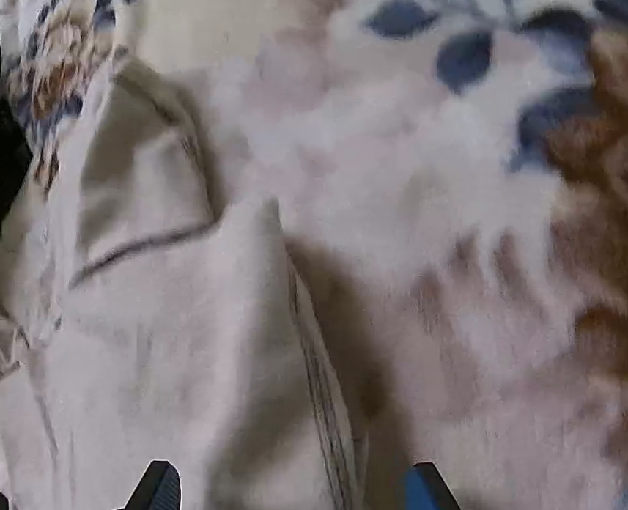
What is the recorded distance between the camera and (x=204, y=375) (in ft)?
0.461

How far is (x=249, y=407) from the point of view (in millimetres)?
129

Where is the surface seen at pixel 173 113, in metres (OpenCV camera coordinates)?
(-0.064, -0.069, 0.199)

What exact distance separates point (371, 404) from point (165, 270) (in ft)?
0.298

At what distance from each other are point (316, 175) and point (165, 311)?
0.075 m

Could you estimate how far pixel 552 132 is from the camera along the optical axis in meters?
0.126

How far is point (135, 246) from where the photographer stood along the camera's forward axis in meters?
0.182

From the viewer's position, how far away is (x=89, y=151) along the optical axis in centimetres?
19.6

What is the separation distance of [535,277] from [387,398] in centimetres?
6.3

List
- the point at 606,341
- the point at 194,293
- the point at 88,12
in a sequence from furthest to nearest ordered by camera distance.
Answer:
the point at 88,12, the point at 194,293, the point at 606,341

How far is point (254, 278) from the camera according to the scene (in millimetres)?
140

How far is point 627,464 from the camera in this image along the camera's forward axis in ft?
0.330

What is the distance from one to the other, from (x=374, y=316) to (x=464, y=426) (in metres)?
0.047

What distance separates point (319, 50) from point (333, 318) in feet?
0.351

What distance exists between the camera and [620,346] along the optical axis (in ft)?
0.357

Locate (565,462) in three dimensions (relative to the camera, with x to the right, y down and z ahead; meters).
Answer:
(0.078, 0.058, 0.111)

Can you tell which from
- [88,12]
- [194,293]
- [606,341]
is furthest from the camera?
[88,12]

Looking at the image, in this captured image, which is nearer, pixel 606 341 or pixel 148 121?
pixel 606 341

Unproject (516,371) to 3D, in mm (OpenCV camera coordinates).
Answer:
(62, 33, 124)

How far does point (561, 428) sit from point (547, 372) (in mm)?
18

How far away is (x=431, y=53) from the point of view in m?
0.149

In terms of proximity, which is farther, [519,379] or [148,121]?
[148,121]

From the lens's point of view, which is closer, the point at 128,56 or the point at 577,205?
the point at 577,205
